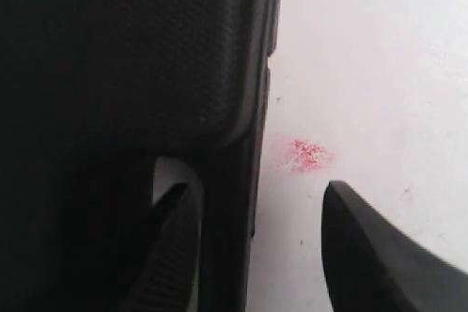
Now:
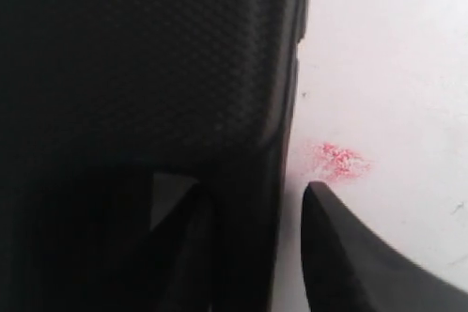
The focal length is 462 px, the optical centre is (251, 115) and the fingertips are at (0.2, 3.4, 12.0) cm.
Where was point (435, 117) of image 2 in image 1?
[385, 117]
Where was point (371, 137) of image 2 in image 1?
[334, 134]
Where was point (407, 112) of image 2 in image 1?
[362, 113]
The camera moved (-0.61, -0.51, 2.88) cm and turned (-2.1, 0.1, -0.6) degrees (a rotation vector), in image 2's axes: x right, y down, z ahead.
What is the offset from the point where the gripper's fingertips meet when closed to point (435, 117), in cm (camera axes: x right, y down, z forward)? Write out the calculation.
Same point in image 1: (385, 117)
Lens distortion: small
With the camera's turn undone = (385, 117) rotated by (2.1, -0.1, 0.6) degrees = (384, 101)
Shift in x = 384 - 435 = -51 px
Pixels from centre = 384 - 251 = 133 px
Depth = (focal length * move right - pixels from centre * move ahead) / shift = (462 * (-0.61) - 133 * 2.88) / (-51) = (-281.82 - 383.04) / (-51) = -664.86 / (-51) = 13.0 cm
Right of the camera = (x - centre x) * depth / focal length = (435 - 251) * 13.0 / 462 = 5.2 cm
Down from the camera = (y - centre y) * depth / focal length = (117 - 115) * 13.0 / 462 = 0.1 cm
Offset = (right, down, depth) - fingertips = (5.2, 0.1, 13.0) - (0.2, 3.4, 12.0) = (5.0, -3.3, 1.0) cm
Would the fingertips close on that exact spot? no
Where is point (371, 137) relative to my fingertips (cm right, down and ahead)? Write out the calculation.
Same point in image 1: (334, 134)
Lens distortion: small
With the camera's turn undone = (334, 134) rotated by (2.1, -0.1, 0.6) degrees = (333, 118)
Shift in x = 333 - 371 = -38 px
Pixels from centre = 333 - 251 = 82 px
Depth = (focal length * move right - pixels from centre * move ahead) / shift = (462 * (-0.61) - 82 * 2.88) / (-38) = (-281.82 - 236.16) / (-38) = -517.98 / (-38) = 13.6 cm
Right of the camera = (x - centre x) * depth / focal length = (371 - 251) * 13.6 / 462 = 3.5 cm
Down from the camera = (y - centre y) * depth / focal length = (137 - 115) * 13.6 / 462 = 0.6 cm
Offset = (right, down, depth) - fingertips = (3.5, 0.6, 13.6) - (0.2, 3.4, 12.0) = (3.3, -2.8, 1.6) cm
Would the fingertips close on that exact spot? no
